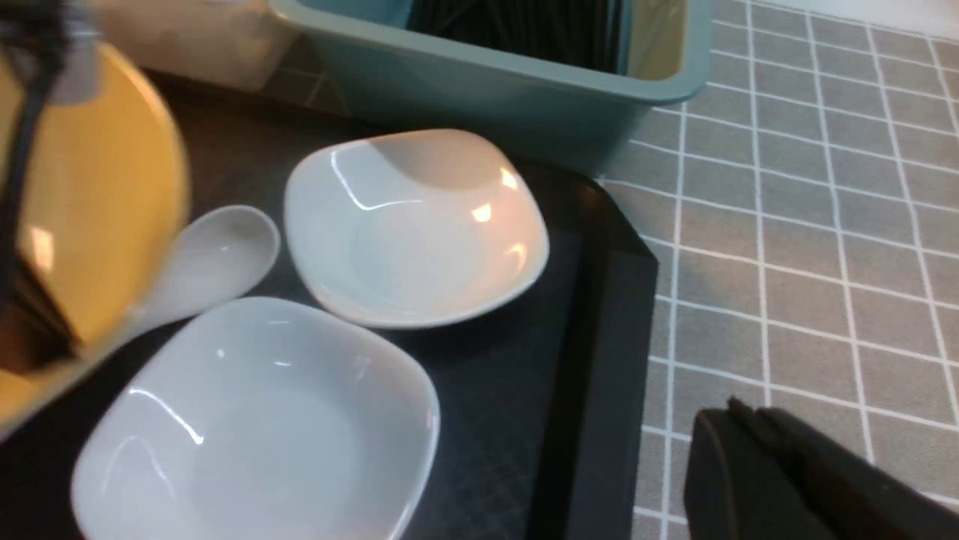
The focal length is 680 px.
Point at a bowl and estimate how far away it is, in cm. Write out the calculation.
Location: (261, 441)
Opposite edges: (103, 418), (438, 418)
Span in the image = 438 - 103 = 335 px
Physical span ≈ 13.0 cm
Depth = focal length · physical span / span in the image = 680 · 13.0 / 335 = 26.4 cm
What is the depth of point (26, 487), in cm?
27.6
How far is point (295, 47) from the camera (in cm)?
45.8
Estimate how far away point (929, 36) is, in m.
0.538
